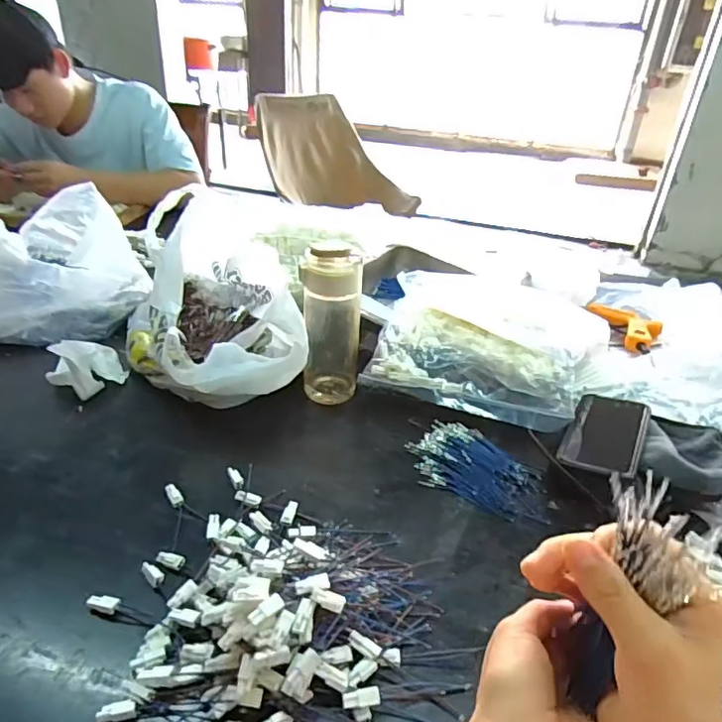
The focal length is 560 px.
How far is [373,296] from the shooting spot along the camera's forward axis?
0.915 m

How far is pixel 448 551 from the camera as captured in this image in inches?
20.52

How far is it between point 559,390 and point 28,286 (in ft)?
2.273

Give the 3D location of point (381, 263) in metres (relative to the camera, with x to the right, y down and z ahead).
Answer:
(0.035, -0.169, 0.970)

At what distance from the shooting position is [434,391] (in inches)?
26.20

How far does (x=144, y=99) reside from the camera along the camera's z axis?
143.5 cm

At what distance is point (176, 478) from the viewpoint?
576 mm

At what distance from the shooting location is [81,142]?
1456mm

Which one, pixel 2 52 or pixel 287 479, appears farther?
pixel 2 52

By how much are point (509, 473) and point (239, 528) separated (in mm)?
283

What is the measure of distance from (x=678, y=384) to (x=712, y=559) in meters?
0.271

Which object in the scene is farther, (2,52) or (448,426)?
(2,52)

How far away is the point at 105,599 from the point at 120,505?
120mm

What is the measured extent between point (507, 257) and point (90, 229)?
70.8 centimetres

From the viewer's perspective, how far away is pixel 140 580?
48.0 cm

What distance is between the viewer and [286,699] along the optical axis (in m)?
0.391

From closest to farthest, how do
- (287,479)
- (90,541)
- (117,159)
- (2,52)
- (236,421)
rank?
(90,541)
(287,479)
(236,421)
(2,52)
(117,159)

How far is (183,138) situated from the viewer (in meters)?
1.447

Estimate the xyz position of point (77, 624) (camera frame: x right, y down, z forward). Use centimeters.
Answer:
(-22.5, 20.9, 44.5)

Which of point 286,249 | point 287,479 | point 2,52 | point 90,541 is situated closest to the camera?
point 90,541

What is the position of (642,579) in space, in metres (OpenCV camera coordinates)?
(0.132, 0.102, 0.262)

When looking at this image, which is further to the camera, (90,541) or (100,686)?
(90,541)

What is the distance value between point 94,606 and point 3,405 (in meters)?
0.454
